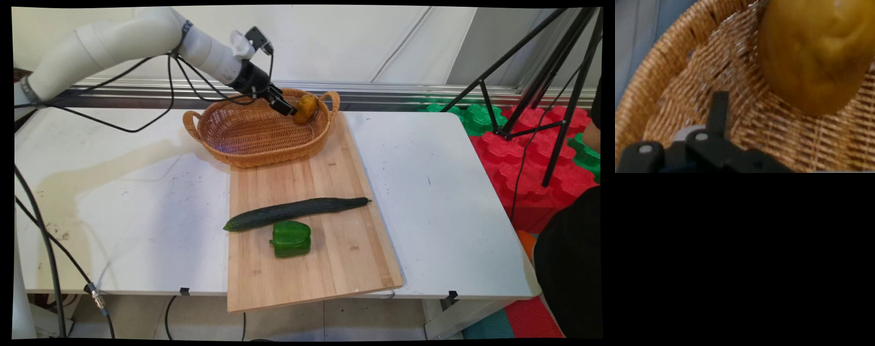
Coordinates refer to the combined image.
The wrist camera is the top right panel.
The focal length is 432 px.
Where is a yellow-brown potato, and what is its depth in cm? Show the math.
Position in the image: (820, 36)
Endpoints: (765, 11), (870, 63)
Apparent size = √((870 − 765)² + (63 − 11)²) = 117 px
True size ≈ 6.2 cm
Depth = focal length × true size / apparent size = 432 × 6.2 / 117 = 22.9 cm
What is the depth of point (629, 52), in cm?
61.1
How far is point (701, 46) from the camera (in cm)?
24.6
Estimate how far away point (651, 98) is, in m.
0.22
